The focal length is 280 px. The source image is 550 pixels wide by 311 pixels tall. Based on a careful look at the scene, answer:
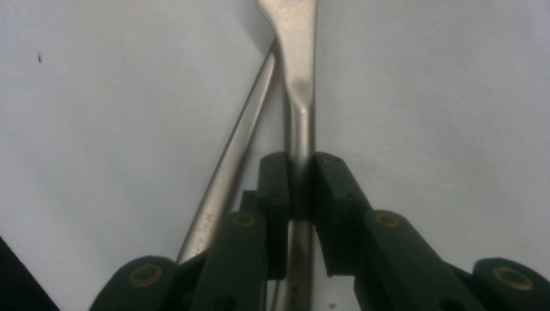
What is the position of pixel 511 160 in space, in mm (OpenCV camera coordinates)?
(98, 1, 115)

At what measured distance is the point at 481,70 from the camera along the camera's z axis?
11.2cm

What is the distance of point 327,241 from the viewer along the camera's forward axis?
3.07 inches

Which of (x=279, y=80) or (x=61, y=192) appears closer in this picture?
(x=279, y=80)

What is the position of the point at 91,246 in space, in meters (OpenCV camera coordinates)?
(-0.078, 0.039, 0.119)

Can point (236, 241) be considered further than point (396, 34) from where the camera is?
No

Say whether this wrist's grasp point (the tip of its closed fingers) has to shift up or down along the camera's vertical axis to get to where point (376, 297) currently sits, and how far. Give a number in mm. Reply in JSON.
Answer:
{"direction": "down", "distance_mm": 23}

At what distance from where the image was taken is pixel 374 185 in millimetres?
116

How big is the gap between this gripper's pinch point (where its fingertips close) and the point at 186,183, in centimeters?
4.6

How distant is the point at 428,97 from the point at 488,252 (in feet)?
0.232

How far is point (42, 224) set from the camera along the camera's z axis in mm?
118

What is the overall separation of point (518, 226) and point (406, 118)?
66 mm

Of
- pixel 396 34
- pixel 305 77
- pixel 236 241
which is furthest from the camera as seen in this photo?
pixel 396 34

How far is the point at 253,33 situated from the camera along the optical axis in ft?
0.362

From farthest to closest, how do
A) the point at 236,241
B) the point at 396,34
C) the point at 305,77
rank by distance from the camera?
the point at 396,34 > the point at 305,77 > the point at 236,241

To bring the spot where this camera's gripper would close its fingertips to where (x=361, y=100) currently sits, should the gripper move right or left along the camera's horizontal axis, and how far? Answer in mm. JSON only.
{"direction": "right", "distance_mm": 26}

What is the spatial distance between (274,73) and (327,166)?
36mm

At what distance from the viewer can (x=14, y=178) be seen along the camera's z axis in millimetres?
116

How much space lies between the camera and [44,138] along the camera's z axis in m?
0.115

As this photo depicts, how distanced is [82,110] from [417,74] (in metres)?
0.136

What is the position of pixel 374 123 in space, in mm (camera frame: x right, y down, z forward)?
(41, -13, 114)

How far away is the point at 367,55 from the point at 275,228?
0.079 meters

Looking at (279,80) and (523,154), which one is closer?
(279,80)

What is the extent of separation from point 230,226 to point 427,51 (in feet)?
0.334

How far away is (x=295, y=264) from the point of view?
0.092 m

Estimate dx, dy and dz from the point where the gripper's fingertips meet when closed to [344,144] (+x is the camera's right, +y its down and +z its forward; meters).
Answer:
(0.020, -0.013, 0.002)

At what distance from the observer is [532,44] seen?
111mm
